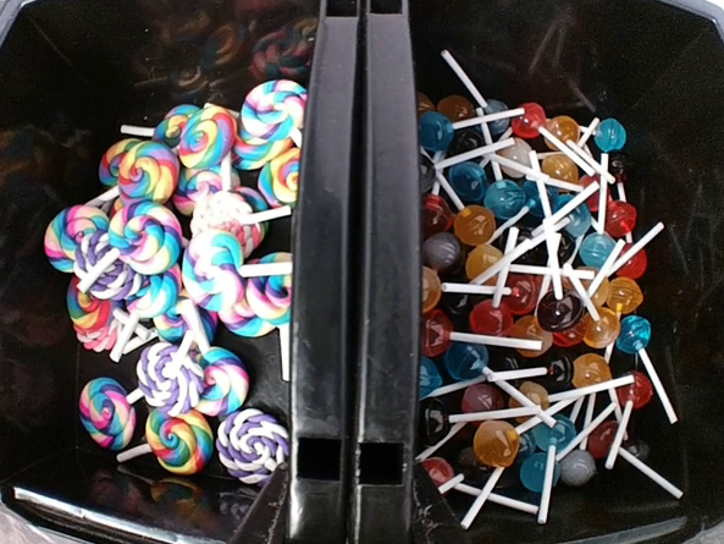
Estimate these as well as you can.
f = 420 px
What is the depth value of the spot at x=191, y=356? The depth is 0.125 m.
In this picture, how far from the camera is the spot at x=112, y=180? 0.137 m, roughly.
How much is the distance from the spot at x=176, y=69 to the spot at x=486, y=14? The distance is about 0.104 m.
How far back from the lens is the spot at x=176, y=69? It's roughly 0.125 m from the lens.
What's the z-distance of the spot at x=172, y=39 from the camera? The depth is 0.112 m.
